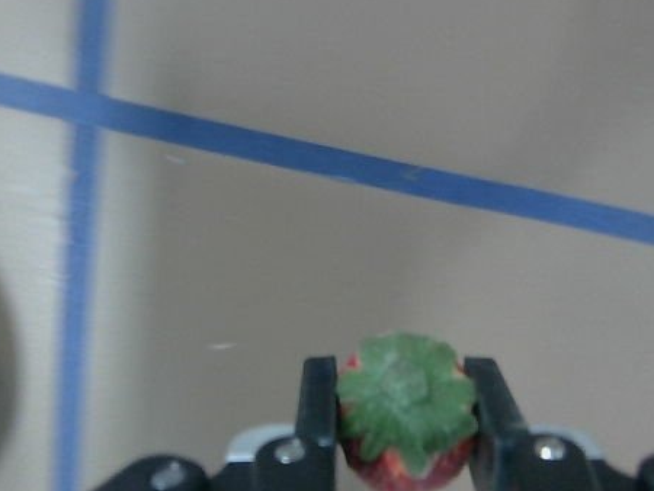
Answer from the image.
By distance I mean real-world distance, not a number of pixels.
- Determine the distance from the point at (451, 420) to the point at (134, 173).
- ~12.6 centimeters
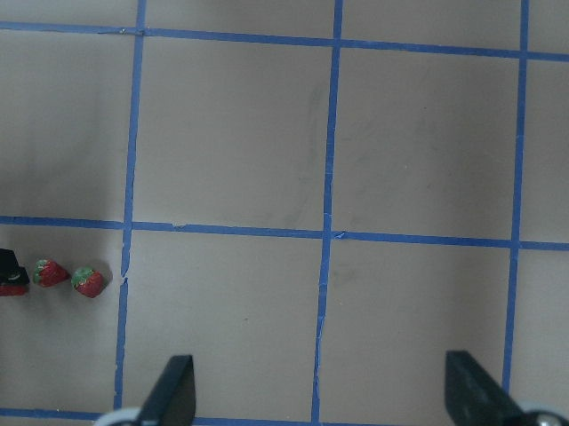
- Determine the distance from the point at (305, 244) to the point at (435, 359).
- ~21.6 centimeters
